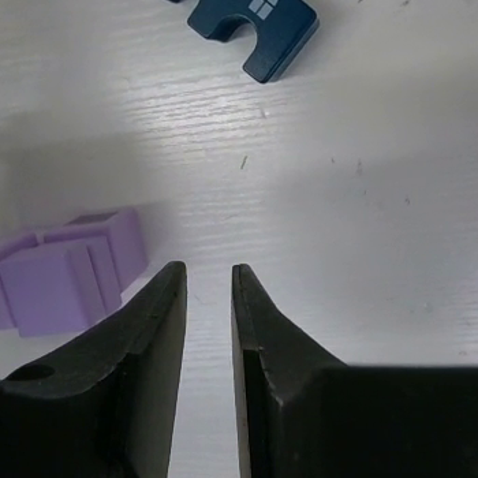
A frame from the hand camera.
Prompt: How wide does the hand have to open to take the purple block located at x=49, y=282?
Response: approx. 3.2 centimetres

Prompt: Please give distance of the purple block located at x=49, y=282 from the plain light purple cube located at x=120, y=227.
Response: approx. 4.4 centimetres

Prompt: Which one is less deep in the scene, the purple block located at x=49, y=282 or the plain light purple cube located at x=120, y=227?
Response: the purple block

